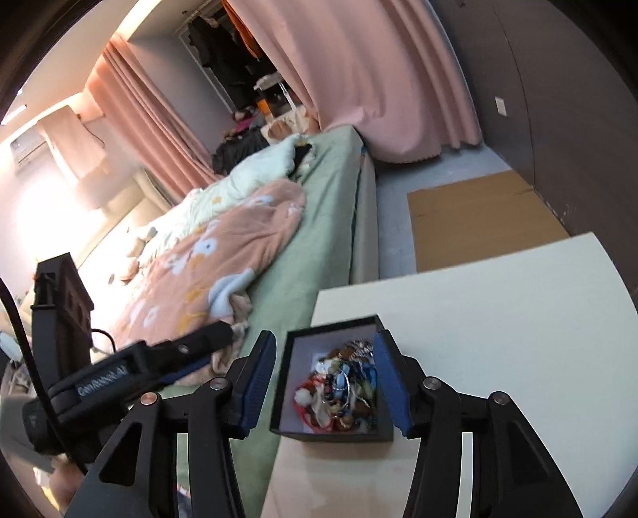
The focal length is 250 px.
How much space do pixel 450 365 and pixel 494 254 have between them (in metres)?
0.75

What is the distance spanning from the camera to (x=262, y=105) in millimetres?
1502

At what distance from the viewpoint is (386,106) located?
1.17m

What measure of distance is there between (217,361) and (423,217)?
3.445 feet

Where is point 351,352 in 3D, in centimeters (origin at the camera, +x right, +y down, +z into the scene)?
(3.0, 8.3, 25.5)

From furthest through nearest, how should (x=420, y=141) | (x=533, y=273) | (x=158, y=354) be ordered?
(x=420, y=141) → (x=533, y=273) → (x=158, y=354)

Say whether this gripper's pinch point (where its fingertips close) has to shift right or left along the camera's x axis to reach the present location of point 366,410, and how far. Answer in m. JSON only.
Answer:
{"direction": "right", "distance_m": 0.039}

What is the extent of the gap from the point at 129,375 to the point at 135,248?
1544mm

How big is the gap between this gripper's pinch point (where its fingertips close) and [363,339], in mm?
140

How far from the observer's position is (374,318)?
0.23 m

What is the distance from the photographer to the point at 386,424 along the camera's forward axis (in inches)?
6.70

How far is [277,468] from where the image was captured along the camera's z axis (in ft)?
0.68

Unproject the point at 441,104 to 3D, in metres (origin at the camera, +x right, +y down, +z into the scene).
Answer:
(0.709, -1.015, 1.082)

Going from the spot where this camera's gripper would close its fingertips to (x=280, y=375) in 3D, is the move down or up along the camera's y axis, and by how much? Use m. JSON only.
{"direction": "down", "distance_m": 0.066}

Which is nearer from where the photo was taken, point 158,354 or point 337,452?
point 158,354

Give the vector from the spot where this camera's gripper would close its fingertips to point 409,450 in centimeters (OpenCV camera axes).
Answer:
(7.8, 12.5, 4.3)

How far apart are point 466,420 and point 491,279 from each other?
244 millimetres

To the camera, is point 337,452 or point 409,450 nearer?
point 409,450

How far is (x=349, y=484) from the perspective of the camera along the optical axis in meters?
0.17

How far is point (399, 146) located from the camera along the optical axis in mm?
1272

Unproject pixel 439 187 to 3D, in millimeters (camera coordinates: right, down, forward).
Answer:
(634, -477, 1170)

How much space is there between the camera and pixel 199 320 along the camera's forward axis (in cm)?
37.7

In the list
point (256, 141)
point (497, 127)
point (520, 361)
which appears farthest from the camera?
point (256, 141)

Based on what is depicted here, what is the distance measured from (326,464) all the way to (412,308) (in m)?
0.20

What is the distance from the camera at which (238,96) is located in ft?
5.28

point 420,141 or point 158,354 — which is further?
point 420,141

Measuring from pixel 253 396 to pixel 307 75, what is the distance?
61.04 inches
